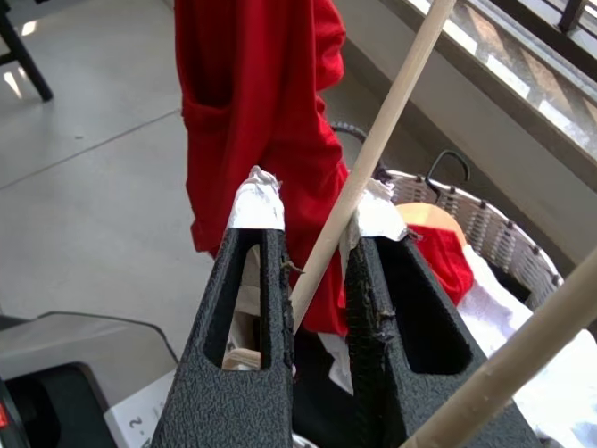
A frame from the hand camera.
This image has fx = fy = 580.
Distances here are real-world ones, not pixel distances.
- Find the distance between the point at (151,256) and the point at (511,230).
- 64.7 cm.
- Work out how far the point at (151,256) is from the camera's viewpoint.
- 106.3 cm.
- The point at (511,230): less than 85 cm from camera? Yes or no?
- Yes.
